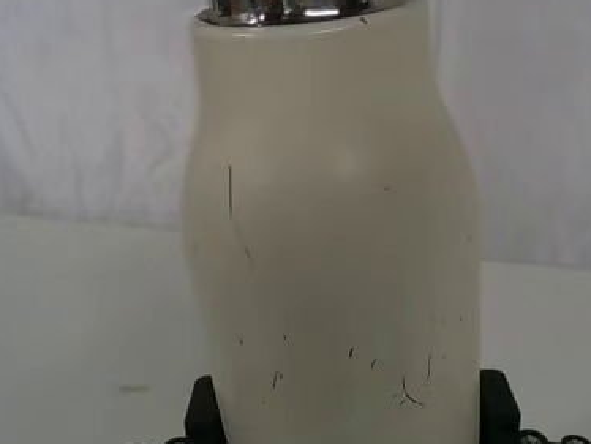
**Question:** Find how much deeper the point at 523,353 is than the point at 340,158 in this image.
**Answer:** The camera's distance to the point at 523,353 is greater than its distance to the point at 340,158 by 21.2 cm.

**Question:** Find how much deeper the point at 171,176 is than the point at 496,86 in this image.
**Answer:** The camera's distance to the point at 171,176 is greater than its distance to the point at 496,86 by 14.1 cm.

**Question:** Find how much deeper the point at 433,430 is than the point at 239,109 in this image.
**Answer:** The camera's distance to the point at 433,430 is greater than its distance to the point at 239,109 by 2.6 cm.

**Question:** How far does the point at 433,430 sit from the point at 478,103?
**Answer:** A straight line from the point at 478,103 to the point at 433,430 would be 32.4 cm long.

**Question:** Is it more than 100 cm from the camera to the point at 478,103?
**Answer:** no

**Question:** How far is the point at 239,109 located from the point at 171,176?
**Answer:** The point at 171,176 lies at a distance from the point at 239,109 of about 44.8 cm.

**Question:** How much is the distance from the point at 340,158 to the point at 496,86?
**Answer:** The segment joining the point at 340,158 and the point at 496,86 has a length of 33.5 cm.

